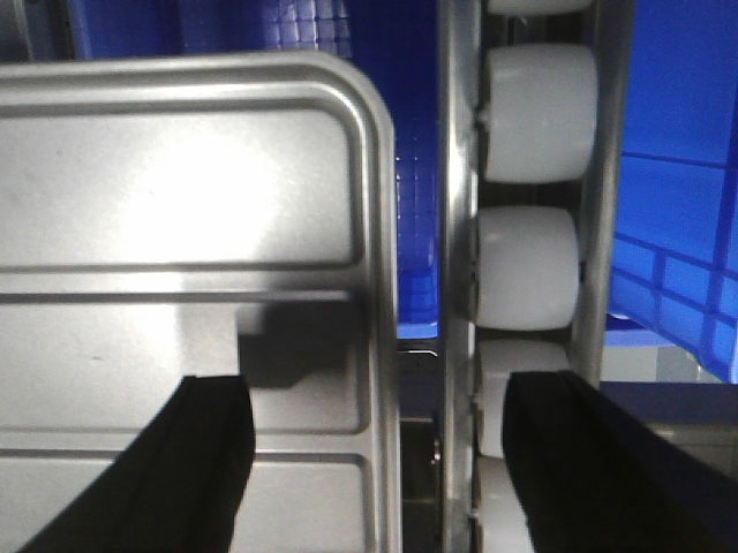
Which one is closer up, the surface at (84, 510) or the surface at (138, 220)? The surface at (84, 510).
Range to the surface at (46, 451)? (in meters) 0.153 meters.
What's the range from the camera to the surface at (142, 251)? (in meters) 0.134 meters.
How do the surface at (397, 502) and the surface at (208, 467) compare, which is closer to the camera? The surface at (208, 467).
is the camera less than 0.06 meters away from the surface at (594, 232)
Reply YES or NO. NO.
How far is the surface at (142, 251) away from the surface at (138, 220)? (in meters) 0.008 meters.
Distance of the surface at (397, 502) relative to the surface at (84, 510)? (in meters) 0.093 meters.
